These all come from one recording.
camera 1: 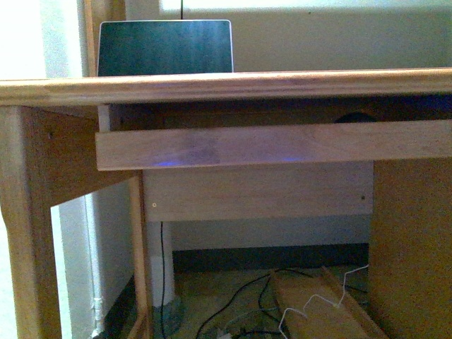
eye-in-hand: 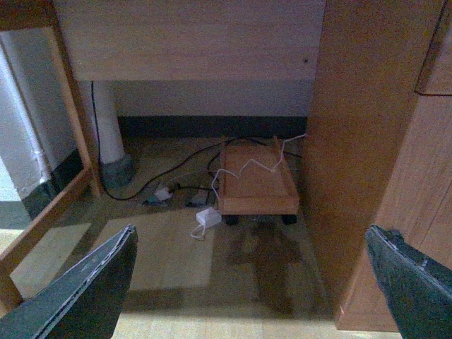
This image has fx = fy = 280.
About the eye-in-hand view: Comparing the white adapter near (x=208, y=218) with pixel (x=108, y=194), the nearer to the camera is the white adapter near (x=208, y=218).
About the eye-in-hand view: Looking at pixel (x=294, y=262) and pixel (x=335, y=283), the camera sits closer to pixel (x=335, y=283).
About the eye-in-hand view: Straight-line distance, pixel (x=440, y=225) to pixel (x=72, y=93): 97.0 centimeters.
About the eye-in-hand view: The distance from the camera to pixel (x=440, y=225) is 45.2 centimeters.
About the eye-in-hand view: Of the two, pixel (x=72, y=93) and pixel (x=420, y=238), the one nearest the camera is pixel (x=420, y=238).
